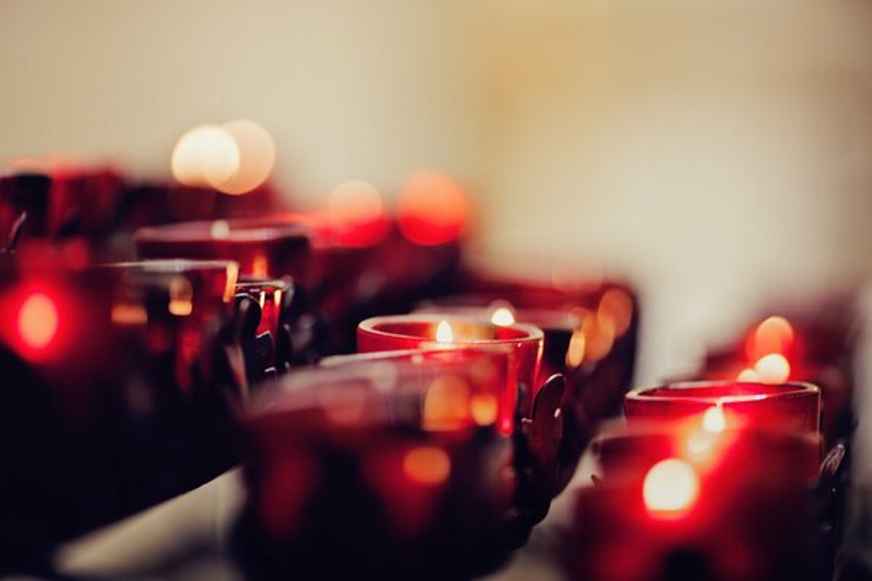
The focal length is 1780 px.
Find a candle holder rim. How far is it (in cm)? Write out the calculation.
Location: (723, 398)
Endpoints: (624, 395), (820, 389)
Size in the image = sqrt((820 - 624)^2 + (395 - 389)^2) = 196 px
Real size ≈ 6.1 cm
Depth = focal length * real size / size in the image = 1780 * 6.1 / 196 = 55.4 cm
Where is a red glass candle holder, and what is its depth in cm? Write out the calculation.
Location: (731, 403)
Endpoints: (624, 400), (818, 405)
Size in the image = sqrt((818 - 624)^2 + (405 - 400)^2) = 194 px
Real size ≈ 5.9 cm
Depth = focal length * real size / size in the image = 1780 * 5.9 / 194 = 54.1 cm
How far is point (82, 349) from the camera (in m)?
0.483
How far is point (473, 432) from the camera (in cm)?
47.4
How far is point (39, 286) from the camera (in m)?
0.474
